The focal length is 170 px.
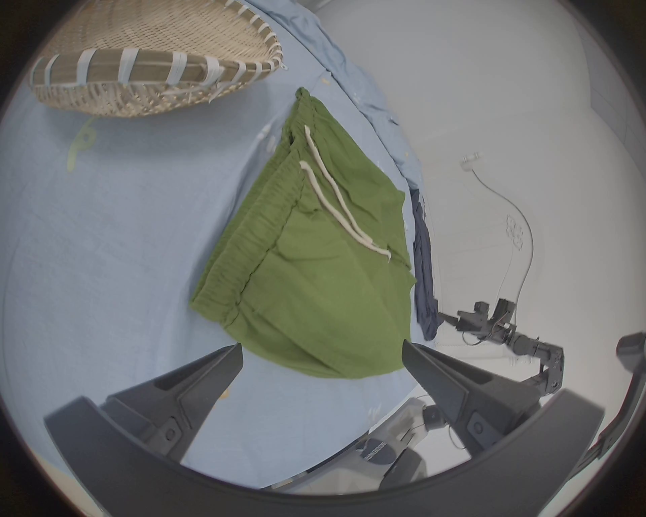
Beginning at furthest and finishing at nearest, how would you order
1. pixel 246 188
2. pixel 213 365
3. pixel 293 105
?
1. pixel 293 105
2. pixel 246 188
3. pixel 213 365

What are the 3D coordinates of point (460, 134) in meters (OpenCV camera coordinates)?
(1.290, -1.157, 1.140)

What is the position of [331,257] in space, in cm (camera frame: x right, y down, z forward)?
(0.8, -0.1, 16.1)

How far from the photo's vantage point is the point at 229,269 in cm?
11.0

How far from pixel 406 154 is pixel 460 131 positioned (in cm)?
124.6

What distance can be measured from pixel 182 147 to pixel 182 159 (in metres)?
0.01

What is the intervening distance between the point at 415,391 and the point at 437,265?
0.75m

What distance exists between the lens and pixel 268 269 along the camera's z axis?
5.10 inches

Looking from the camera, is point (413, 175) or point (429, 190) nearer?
point (413, 175)

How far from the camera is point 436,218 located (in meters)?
1.06

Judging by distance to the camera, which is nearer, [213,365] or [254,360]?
[213,365]

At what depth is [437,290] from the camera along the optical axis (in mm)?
918

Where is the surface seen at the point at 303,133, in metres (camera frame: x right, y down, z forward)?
(-0.022, -0.147, 0.178)

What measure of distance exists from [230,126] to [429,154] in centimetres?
182.1

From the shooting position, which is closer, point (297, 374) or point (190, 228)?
point (190, 228)

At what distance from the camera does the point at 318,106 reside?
248mm

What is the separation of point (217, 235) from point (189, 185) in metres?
0.05

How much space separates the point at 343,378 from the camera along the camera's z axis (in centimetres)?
19.3

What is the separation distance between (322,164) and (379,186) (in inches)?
6.93

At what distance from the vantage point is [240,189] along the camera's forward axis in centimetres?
14.4

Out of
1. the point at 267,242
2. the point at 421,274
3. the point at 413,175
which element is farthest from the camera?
the point at 413,175

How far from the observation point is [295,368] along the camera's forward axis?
6.08 inches

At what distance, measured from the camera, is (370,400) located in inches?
9.90
